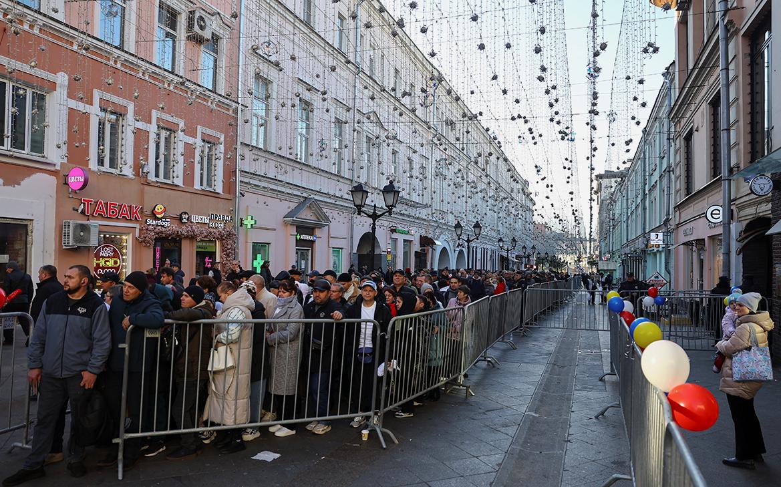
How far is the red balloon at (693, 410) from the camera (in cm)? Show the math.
Opposite edges: (670, 407), (719, 407)
Real size ≈ 28.7 cm
Size in pixels = 719 − 670 = 49 px
Focal length ≈ 540 px
Distance from the camera = focal length × real size ÷ size in pixels = 540 × 28.7 ÷ 49 = 316.3 cm
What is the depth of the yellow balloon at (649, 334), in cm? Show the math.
Opposite edges: (634, 340), (659, 327)
Real size ≈ 26.0 cm
Size in pixels = √((659 − 634)² + (340 − 327)²) = 28 px
Distance from the camera = focal length × real size ÷ size in pixels = 540 × 26.0 ÷ 28 = 501.4 cm
